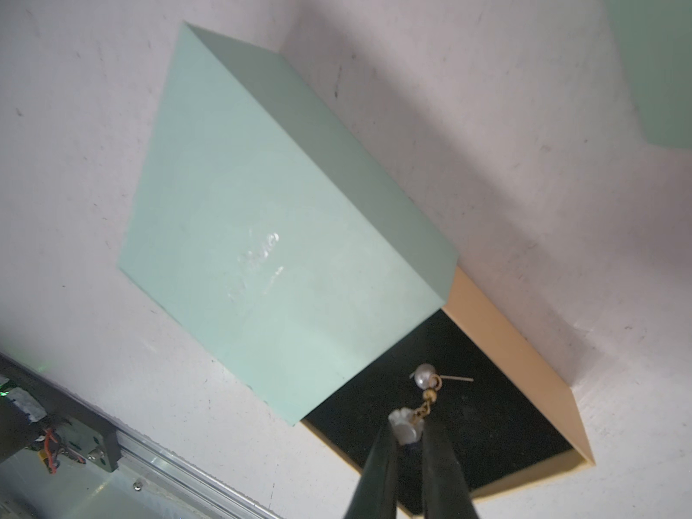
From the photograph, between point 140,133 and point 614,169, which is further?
point 140,133

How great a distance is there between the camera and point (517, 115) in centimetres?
8.1

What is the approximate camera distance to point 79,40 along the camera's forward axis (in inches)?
5.22

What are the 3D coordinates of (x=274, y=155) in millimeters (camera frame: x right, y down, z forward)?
(-18, -25, 79)

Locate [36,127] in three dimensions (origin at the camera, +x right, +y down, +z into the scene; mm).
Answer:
(-149, -60, 163)

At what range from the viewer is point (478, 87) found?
0.270 feet

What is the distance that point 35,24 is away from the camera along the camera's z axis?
0.139 meters

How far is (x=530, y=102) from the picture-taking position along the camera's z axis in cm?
7.9

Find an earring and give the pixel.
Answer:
[425,379]

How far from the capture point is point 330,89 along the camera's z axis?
99mm

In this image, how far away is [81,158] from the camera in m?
0.159

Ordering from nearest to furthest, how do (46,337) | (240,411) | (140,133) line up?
1. (140,133)
2. (240,411)
3. (46,337)

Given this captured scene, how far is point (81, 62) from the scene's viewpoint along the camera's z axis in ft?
0.447

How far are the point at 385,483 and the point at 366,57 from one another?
0.357ft

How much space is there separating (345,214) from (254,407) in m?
0.160

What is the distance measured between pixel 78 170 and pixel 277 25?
0.435 feet

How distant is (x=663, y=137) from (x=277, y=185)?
0.099 meters

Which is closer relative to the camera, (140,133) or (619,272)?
(619,272)
